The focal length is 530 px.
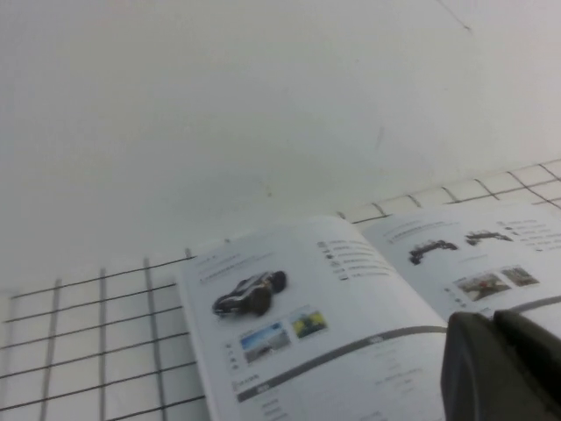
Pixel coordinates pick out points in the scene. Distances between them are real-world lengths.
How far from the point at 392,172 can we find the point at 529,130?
0.191 metres

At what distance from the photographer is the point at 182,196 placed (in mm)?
640

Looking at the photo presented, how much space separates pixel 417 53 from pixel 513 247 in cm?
24.3

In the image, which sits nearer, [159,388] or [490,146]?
[159,388]

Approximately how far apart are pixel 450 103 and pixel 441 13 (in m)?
0.112

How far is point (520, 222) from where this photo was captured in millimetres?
625

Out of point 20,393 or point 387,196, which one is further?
point 387,196

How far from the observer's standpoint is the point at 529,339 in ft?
0.311

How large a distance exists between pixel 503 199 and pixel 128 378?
50.2 centimetres

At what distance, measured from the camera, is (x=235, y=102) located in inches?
23.22

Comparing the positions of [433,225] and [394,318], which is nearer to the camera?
[394,318]

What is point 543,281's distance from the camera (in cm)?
52.1

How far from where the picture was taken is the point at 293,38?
22.28 inches

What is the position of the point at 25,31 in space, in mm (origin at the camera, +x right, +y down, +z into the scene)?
(-233, -173, 495)

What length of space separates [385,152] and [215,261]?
0.863ft

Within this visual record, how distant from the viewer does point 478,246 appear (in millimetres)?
587

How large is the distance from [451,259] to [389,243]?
0.229 feet

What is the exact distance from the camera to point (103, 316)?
590 mm

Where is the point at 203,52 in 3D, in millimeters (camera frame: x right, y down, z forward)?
(-76, -171, 549)

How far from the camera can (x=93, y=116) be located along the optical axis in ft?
1.829

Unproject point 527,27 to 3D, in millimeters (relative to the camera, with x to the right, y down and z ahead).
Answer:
(293, -223, 627)
